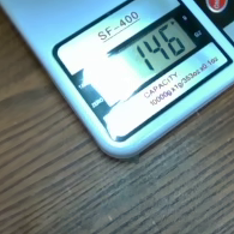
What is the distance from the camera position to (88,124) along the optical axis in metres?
0.177

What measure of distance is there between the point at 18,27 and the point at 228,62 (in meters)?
0.104

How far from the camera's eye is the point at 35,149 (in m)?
0.189

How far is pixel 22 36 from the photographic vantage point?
0.634 feet

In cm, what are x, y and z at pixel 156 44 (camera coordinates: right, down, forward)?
(1.9, -3.4, 18.3)

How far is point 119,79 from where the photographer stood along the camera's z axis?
180mm

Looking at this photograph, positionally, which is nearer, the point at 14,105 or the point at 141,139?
the point at 141,139

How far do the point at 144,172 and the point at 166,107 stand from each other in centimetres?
3.2

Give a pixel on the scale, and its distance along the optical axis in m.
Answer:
[151,49], 0.183 m

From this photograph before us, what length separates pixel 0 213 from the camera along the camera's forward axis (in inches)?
7.11

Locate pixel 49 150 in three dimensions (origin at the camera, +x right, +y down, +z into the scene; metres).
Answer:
(-0.031, 0.016, 0.188)

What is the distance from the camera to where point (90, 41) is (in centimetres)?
18.6

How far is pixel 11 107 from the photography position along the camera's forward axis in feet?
0.647

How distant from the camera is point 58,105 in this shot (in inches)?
7.70

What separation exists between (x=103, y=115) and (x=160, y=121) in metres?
0.025

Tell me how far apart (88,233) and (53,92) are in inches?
2.74
